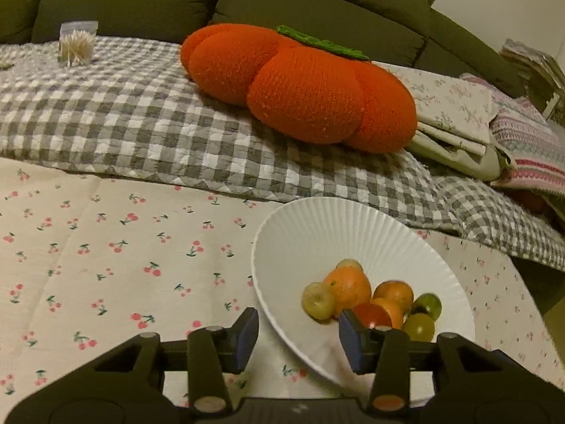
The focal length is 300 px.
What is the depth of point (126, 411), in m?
0.051
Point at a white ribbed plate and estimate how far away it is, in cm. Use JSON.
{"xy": [304, 239], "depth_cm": 27.3}
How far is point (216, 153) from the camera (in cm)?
30.4
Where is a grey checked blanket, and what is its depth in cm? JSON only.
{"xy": [127, 113], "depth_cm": 27.3}
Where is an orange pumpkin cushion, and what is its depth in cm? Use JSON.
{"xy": [319, 97], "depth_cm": 29.3}
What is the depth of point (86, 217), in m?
0.230
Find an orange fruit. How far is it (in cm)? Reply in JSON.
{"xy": [349, 285], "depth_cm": 22.8}
